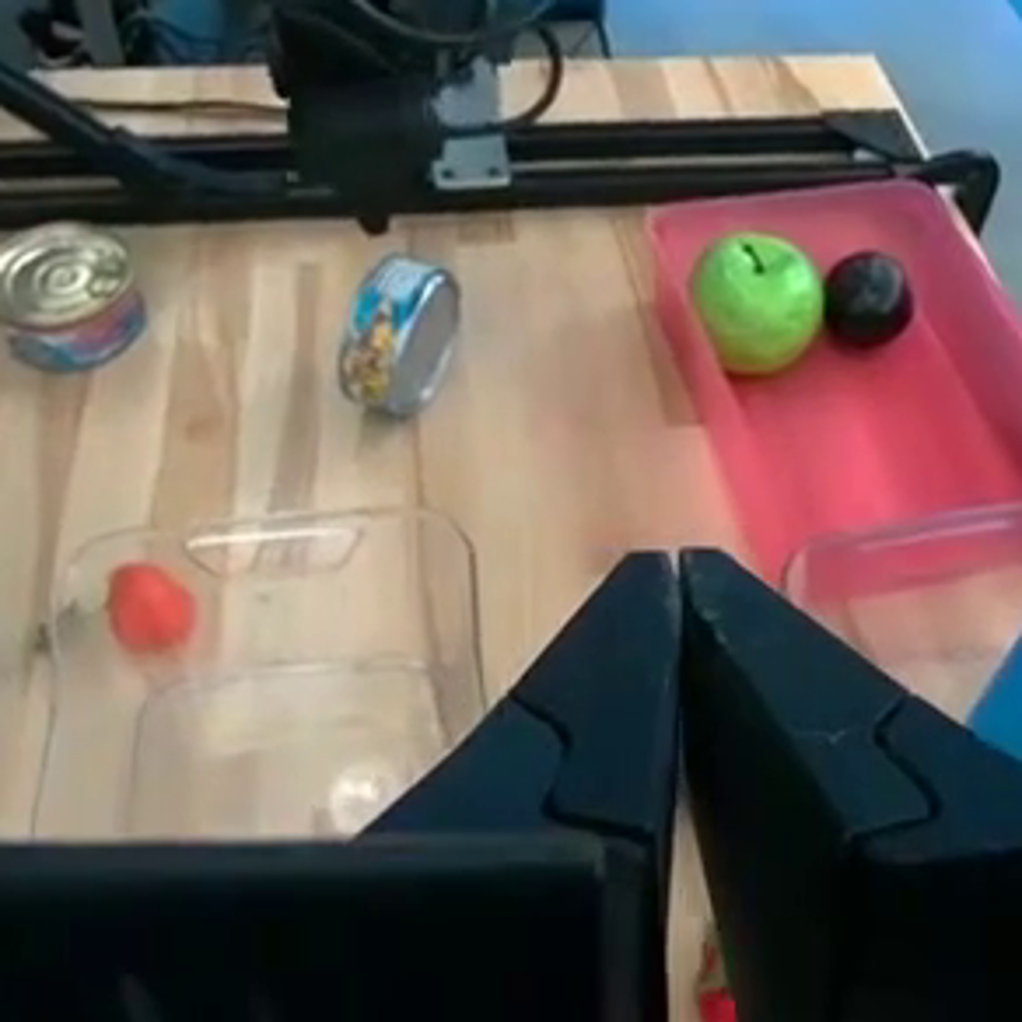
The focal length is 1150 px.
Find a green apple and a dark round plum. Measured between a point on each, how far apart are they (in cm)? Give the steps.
Green apple: pixel (754, 281), depth ≈ 64.6 cm
Dark round plum: pixel (869, 299), depth ≈ 68.2 cm
Gap across the image ≈ 7.4 cm
Depth gap = 68.2 - 64.6 = 3.6 cm
Straight-line distance = √(gap across the image² + depth gap²) = √(7.4² + 3.6²) = 8.2 cm
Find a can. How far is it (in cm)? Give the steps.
Pixel: (61, 292)
Edge pixels: (31, 228), (99, 362)
Size in the image = √((99 - 31)² + (362 - 228)²) = 150 px
Actual size ≈ 9.1 cm
Depth = focal length × actual size / size in the image = 1150 × 9.1 / 150 = 69.8 cm
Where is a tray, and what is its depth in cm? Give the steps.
Pixel: (257, 736)
Edge pixels: (58, 685), (478, 667)
Size in the image = √((478 - 58)² + (685 - 667)²) = 420 px
Actual size ≈ 19.6 cm
Depth = focal length × actual size / size in the image = 1150 × 19.6 / 420 = 53.7 cm
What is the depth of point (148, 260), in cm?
73.1
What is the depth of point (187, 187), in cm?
74.3
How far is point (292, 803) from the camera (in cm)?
50.2
